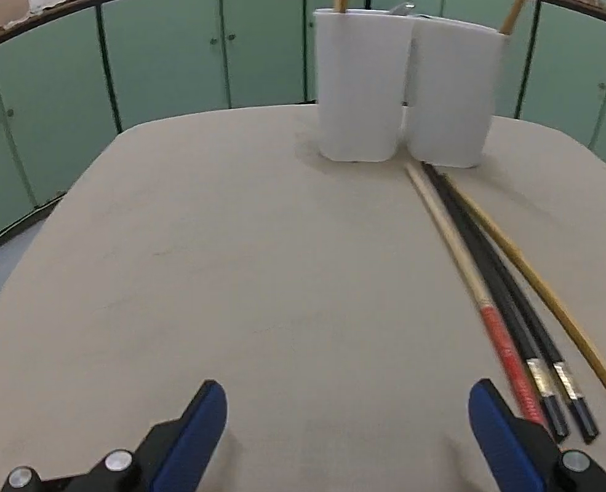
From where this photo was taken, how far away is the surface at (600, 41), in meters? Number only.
0.925
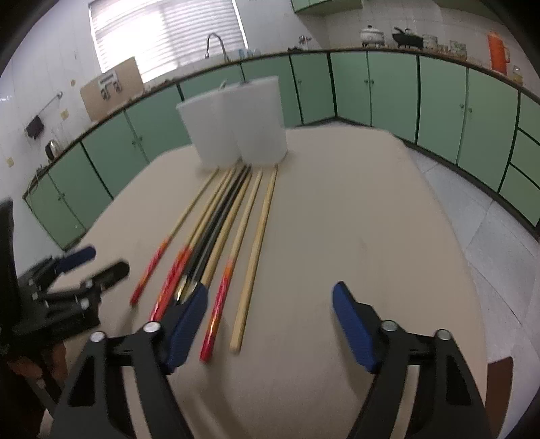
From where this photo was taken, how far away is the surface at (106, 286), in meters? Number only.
0.123
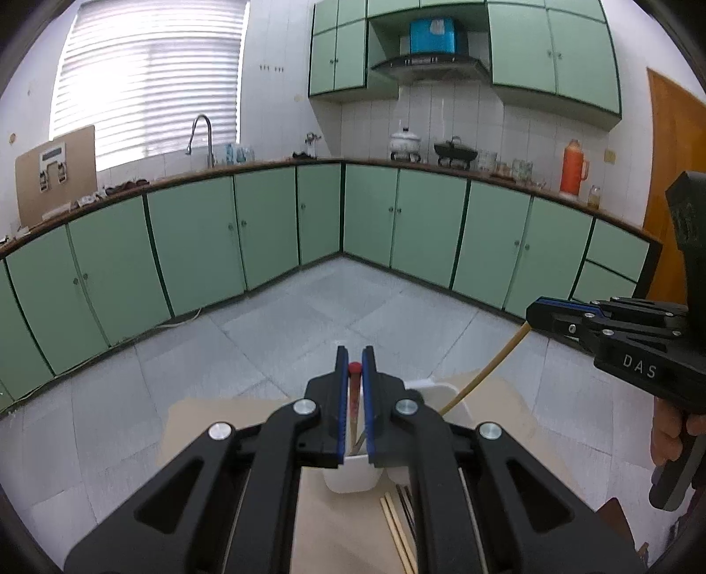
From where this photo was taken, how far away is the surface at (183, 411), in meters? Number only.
0.323
